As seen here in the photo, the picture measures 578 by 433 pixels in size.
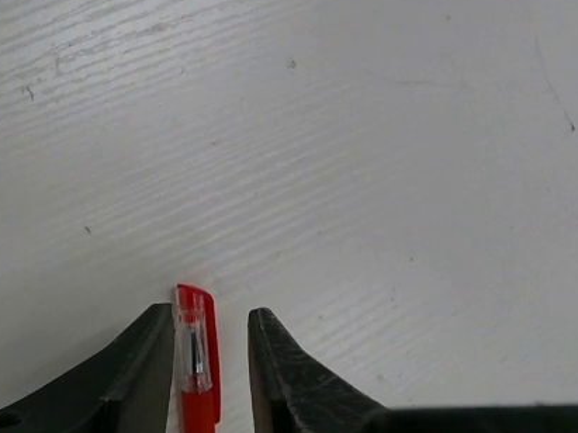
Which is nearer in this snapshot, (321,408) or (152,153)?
(321,408)

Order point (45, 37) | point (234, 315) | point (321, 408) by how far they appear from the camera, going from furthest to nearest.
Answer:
point (234, 315) → point (45, 37) → point (321, 408)

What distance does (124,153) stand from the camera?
16.9 centimetres

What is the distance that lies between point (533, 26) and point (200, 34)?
132 millimetres

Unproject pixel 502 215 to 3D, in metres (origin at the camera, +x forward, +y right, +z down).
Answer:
(0.226, 0.083, 0.000)

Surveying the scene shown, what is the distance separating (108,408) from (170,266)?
10.0cm

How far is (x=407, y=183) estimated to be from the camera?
208 mm

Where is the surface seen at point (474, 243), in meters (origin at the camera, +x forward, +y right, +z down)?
(0.222, 0.071, 0.011)

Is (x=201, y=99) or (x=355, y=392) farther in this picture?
(x=201, y=99)

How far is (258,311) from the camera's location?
0.448 ft

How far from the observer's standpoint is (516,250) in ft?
0.75

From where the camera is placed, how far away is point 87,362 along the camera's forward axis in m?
0.10

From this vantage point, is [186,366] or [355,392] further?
[186,366]

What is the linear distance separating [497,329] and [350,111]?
0.11 meters

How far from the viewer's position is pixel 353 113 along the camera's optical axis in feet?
0.65

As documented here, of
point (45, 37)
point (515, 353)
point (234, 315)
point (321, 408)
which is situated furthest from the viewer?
point (515, 353)

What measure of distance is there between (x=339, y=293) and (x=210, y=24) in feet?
0.33

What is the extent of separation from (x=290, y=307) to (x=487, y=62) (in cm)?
11.8

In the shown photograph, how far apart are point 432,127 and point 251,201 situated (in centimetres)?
7.5

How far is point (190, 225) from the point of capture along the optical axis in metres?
0.18

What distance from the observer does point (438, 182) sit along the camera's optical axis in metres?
0.21

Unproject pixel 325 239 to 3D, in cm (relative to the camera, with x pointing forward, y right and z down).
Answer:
(19.7, 1.3, 0.8)

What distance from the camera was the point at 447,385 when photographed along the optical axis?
0.22 metres
